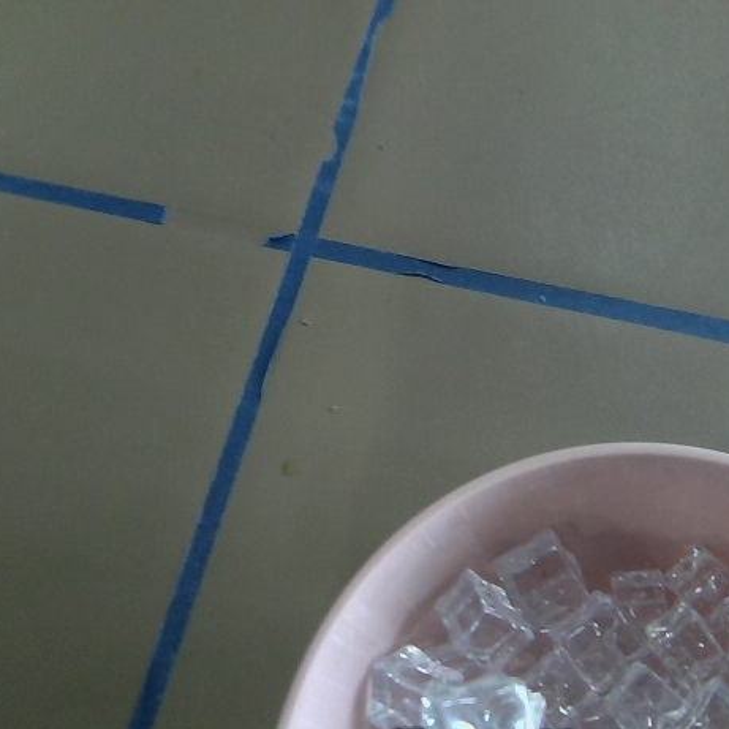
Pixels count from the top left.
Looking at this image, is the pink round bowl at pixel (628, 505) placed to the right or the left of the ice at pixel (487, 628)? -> right
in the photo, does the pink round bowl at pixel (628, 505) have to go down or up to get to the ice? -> down
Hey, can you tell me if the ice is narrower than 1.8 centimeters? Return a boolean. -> false
